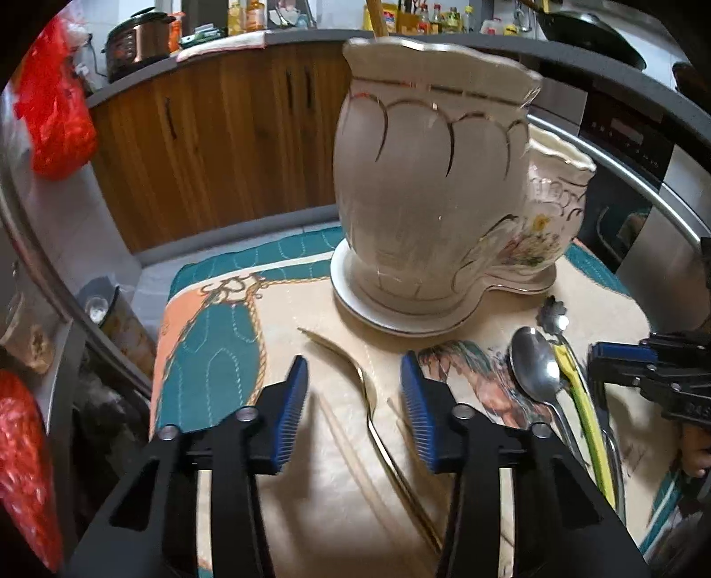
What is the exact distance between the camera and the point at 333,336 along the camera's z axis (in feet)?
0.536

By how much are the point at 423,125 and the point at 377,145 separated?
0.018 metres

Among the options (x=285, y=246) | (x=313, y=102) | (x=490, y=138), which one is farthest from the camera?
(x=313, y=102)

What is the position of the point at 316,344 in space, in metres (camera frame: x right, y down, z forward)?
(-0.024, 0.030, 0.160)

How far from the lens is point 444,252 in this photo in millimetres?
107

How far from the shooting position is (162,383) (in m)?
0.135

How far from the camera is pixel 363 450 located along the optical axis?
0.392ft

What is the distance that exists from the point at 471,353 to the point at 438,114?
5.26 inches

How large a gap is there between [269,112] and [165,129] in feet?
1.168

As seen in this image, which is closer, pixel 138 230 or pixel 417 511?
pixel 417 511

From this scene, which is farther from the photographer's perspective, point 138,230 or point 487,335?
point 138,230

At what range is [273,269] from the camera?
0.654 feet

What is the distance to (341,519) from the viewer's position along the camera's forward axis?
0.311ft

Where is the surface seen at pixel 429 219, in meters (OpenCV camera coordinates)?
(0.027, -0.027, 0.096)

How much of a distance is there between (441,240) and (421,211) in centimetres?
1.5

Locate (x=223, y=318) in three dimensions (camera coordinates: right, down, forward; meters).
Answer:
(-0.088, 0.016, 0.166)

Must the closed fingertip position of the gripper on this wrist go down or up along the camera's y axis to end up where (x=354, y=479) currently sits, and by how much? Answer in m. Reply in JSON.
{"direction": "down", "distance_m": 0.053}

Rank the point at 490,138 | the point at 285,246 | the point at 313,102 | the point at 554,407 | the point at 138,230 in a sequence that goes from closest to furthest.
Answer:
the point at 490,138
the point at 554,407
the point at 285,246
the point at 313,102
the point at 138,230

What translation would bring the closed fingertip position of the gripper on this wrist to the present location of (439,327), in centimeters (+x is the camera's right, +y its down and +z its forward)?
(4.6, -1.6, 1.5)

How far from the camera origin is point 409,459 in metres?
0.116

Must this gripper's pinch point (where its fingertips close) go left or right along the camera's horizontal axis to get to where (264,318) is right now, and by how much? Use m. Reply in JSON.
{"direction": "left", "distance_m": 0.058}

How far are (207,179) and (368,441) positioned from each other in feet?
3.231

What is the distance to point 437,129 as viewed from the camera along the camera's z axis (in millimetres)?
74

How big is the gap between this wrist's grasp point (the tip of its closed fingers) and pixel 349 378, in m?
0.020

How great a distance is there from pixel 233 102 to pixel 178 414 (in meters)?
0.900

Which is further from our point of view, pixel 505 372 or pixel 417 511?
pixel 505 372

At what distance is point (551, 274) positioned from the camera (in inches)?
6.99
